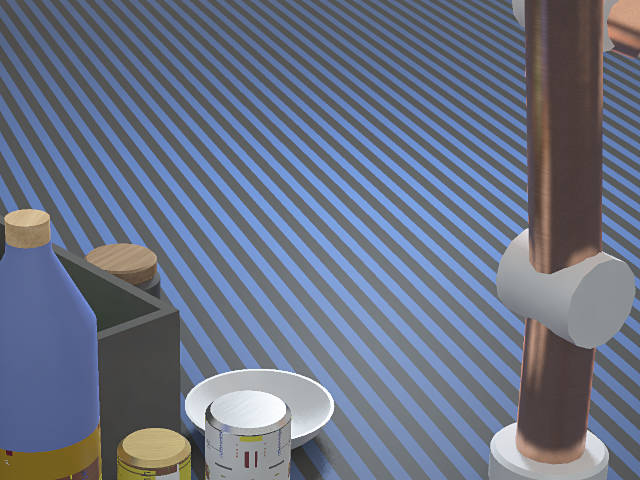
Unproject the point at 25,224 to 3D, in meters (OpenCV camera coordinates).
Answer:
(-0.196, -0.010, 1.070)

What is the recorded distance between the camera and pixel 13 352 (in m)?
1.07

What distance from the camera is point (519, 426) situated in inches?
53.04

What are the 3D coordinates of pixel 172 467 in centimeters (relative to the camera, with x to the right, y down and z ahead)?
(-10.5, 16.1, 114.1)

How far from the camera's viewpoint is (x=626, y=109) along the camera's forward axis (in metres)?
2.30

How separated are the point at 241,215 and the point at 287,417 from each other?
0.70 meters

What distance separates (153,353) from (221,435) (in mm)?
102

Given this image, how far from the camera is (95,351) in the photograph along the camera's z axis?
1116mm

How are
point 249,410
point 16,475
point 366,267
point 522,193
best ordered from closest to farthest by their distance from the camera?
point 16,475 < point 249,410 < point 366,267 < point 522,193

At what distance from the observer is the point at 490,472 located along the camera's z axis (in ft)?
4.48

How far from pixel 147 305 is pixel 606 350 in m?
0.53

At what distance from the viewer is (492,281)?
5.739 feet

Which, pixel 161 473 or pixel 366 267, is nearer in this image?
pixel 161 473

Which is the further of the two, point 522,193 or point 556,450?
point 522,193

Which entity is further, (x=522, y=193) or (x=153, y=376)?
(x=522, y=193)

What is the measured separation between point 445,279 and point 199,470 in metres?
0.47

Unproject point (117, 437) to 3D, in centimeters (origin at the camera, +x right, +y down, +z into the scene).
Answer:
(-16.0, 15.6, 127.4)

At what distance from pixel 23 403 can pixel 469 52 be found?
5.146 feet

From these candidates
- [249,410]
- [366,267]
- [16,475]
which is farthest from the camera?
[366,267]

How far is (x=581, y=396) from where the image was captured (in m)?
1.32

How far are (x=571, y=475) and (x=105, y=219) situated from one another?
753 mm

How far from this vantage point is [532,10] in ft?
3.87

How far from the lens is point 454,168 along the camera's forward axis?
206.4 cm
